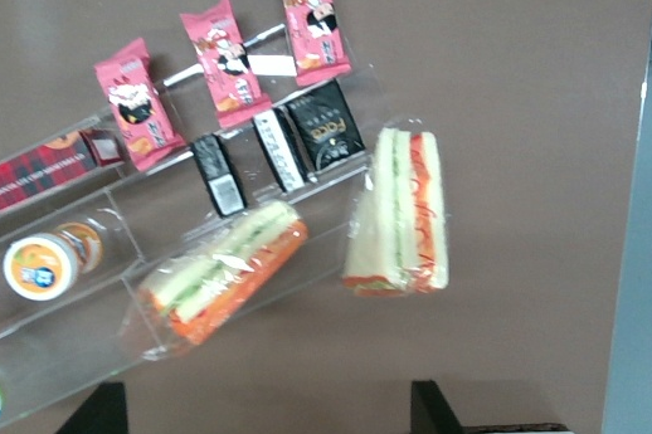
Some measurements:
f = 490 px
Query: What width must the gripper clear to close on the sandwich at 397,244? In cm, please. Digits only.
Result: 6.9
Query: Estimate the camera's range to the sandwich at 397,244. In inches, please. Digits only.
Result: 13.4
